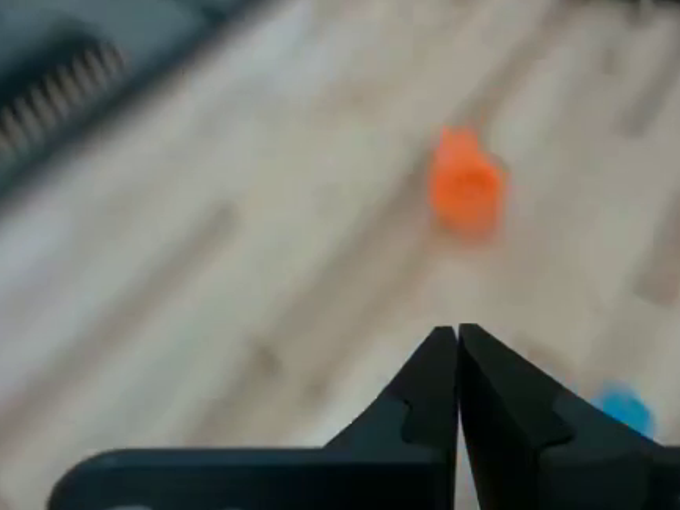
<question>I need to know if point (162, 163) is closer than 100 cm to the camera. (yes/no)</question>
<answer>yes</answer>
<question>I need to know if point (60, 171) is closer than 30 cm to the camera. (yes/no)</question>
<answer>no</answer>
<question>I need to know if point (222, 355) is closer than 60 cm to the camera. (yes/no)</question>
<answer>yes</answer>
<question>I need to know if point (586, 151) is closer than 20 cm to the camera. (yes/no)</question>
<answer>no</answer>
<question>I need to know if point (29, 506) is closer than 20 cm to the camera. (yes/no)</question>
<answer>no</answer>
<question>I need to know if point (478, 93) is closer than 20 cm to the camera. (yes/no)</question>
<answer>no</answer>
